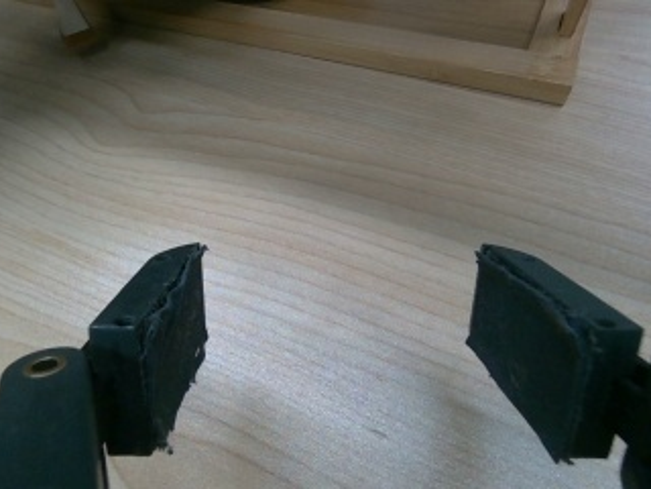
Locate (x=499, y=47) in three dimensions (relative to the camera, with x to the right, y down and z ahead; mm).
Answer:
(74, -84, 192)

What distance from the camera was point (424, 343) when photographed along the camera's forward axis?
0.419 ft

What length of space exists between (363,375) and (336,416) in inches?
0.52

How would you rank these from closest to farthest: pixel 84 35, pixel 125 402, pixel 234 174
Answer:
pixel 125 402 → pixel 234 174 → pixel 84 35

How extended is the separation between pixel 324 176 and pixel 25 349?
0.116m

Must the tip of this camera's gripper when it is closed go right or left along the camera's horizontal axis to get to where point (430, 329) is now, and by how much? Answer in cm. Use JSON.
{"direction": "right", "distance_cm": 2.8}

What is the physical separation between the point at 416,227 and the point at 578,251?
0.050 metres

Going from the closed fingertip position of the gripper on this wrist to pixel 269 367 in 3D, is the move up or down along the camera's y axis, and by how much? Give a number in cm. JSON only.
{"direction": "down", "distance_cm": 2.9}

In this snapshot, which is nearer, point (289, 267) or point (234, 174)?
point (289, 267)

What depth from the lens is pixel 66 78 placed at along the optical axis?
8.59 inches

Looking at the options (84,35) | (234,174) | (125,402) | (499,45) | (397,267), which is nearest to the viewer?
(125,402)

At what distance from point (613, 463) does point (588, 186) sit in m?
0.099

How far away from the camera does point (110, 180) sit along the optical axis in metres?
0.174

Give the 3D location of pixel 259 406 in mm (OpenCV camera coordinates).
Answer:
(-18, 44, 119)

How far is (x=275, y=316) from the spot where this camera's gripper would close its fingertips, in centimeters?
3.3

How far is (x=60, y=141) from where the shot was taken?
190 mm

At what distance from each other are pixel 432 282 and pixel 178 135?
0.402 ft

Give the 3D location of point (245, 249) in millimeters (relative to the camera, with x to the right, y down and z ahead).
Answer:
(-28, 2, 150)

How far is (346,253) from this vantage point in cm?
14.7

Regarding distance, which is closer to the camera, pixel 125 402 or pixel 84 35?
pixel 125 402

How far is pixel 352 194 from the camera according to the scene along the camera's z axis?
0.531ft

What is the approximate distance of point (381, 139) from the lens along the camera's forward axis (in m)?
0.178

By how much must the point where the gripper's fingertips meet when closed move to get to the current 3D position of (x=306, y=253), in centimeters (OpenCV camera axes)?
(-0.9, -0.3, 3.5)

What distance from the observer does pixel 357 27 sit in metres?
0.209

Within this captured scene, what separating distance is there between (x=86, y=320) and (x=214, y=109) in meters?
0.107

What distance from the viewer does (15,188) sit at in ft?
0.572

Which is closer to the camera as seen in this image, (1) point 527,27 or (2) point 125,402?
(2) point 125,402
